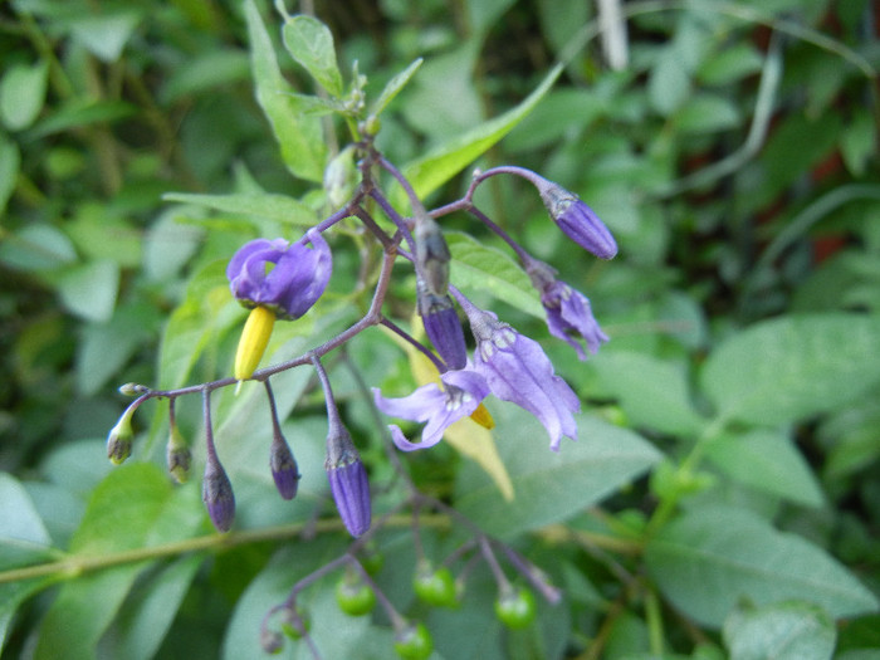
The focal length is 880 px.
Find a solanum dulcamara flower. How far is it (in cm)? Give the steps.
Pixel: (522, 375)
Endpoints: (463, 304), (576, 438)
Apparent size = sqrt((576 - 463)^2 + (438 - 304)^2) = 175 px
Physical size ≈ 1.4 cm
Distance from the camera = focal length * physical size / apparent size = 880 * 1.4 / 175 = 7.0 cm
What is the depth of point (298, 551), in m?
0.105
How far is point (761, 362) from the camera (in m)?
0.136
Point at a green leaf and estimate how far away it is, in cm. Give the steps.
Pixel: (746, 567)
Endpoints: (645, 550), (874, 597)
Apparent size = sqrt((874 - 645)^2 + (597 - 550)^2) = 234 px
Physical size ≈ 2.9 cm
Distance from the camera = focal length * physical size / apparent size = 880 * 2.9 / 234 = 10.9 cm
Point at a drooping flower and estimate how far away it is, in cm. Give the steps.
Pixel: (274, 289)
Endpoints: (235, 377), (311, 229)
Apparent size = sqrt((311 - 235)^2 + (377 - 229)^2) = 166 px
Physical size ≈ 1.3 cm
Distance from the camera = focal length * physical size / apparent size = 880 * 1.3 / 166 = 6.9 cm
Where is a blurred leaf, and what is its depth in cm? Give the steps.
Pixel: (551, 470)
Endpoints: (455, 503), (649, 445)
Apparent size = sqrt((649 - 455)^2 + (503 - 445)^2) = 202 px
Physical size ≈ 2.3 cm
Distance from the camera = focal length * physical size / apparent size = 880 * 2.3 / 202 = 10.0 cm
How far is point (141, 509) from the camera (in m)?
0.102
